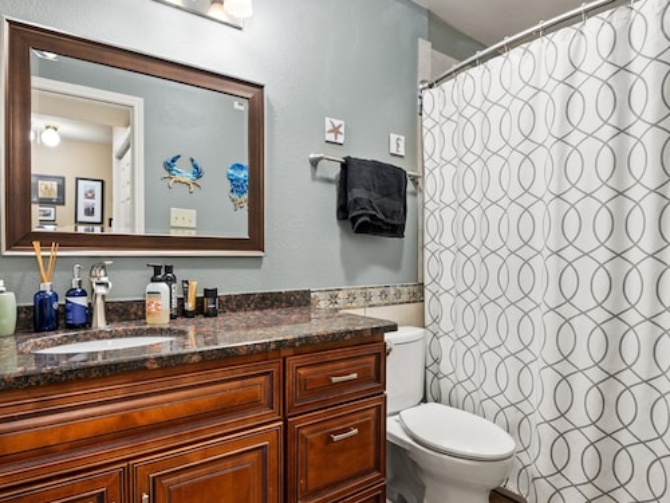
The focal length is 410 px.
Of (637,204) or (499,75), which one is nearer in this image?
(637,204)

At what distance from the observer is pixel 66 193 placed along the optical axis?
54.2 inches

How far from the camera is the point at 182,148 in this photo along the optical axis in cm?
159

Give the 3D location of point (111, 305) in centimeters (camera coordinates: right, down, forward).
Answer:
(-76, 18, 141)

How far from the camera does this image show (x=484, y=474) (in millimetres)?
1427

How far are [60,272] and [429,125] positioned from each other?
1786 millimetres

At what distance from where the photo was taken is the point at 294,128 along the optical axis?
1843mm

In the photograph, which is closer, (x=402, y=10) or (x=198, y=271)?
(x=198, y=271)

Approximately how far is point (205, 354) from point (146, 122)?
0.95m

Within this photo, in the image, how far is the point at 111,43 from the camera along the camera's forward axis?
1.44m

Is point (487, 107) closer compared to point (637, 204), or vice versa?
point (637, 204)

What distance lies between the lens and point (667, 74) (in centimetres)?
136

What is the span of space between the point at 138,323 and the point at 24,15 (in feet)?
3.38

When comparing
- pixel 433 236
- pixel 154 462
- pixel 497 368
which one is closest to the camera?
pixel 154 462

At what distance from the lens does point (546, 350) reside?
163 centimetres

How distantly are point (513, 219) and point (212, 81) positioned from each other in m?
1.37

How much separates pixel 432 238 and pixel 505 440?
40.3 inches

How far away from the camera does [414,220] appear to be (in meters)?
2.27

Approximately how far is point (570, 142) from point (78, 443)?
5.95 feet

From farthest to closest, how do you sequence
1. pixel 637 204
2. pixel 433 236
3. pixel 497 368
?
pixel 433 236
pixel 497 368
pixel 637 204

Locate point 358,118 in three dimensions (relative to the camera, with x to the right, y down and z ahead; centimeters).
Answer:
(12, -65, 205)

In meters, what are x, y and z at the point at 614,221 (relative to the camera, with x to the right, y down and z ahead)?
(1.00, -0.11, 1.47)

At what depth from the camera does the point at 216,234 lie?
165cm
